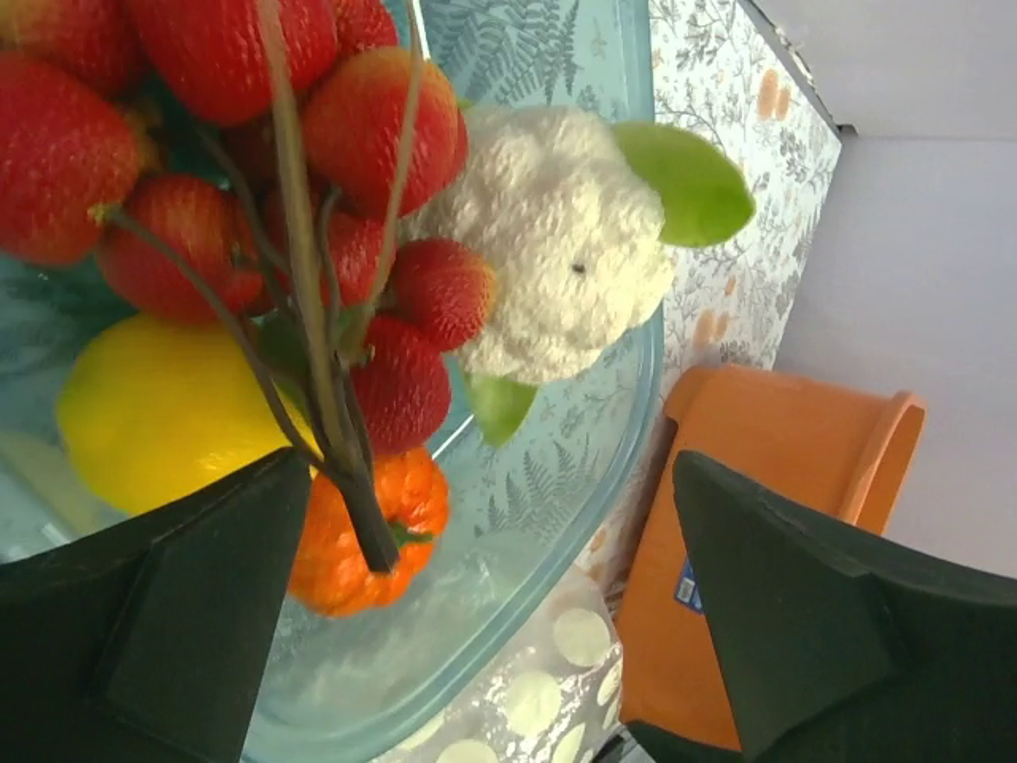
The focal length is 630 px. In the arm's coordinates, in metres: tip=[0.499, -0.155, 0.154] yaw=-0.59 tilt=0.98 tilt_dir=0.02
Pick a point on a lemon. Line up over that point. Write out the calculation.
Lemon: pixel (164, 412)
Spot straight below the gripper: (395, 424)
Error right in the picture ≈ -0.044 m
Error up in the picture ≈ 0.008 m
Picture right, in the arm's axes = (cos(yaw), sin(yaw)) = (cos(-0.59), sin(-0.59)) = (0.831, -0.556)
Picture up, in the arm's axes = (-sin(yaw), cos(yaw)) = (0.556, 0.831)
Move = error right × picture right + error up × picture up = -0.044 × (0.831, -0.556) + 0.008 × (0.556, 0.831) = (-0.032, 0.031) m
Target = tip + move = (0.499, -0.155) + (-0.032, 0.031) = (0.467, -0.124) m
Length of the move = √((-0.032)² + 0.031²) = 0.045 m
Lined up to begin with (within 0.02 m)? 0.045 ≥ 0.02, so no
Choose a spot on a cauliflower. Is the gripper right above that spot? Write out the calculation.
Cauliflower: pixel (549, 202)
Spot straight below the gripper: (395, 424)
Error right in the picture ≈ 0.081 m
Error up in the picture ≈ 0.052 m
Picture right, in the arm's axes = (cos(yaw), sin(yaw)) = (cos(-0.59), sin(-0.59)) = (0.831, -0.556)
Picture up, in the arm's axes = (-sin(yaw), cos(yaw)) = (0.556, 0.831)
Move = error right × picture right + error up × picture up = 0.081 × (0.831, -0.556) + 0.052 × (0.556, 0.831) = (0.096, -0.002) m
Target = tip + move = (0.499, -0.155) + (0.096, -0.002) = (0.595, -0.157) m
Length of the move = √(0.096² + (-0.002)²) = 0.096 m
Lined up (within 0.02 m)? 0.096 ≥ 0.02, so no
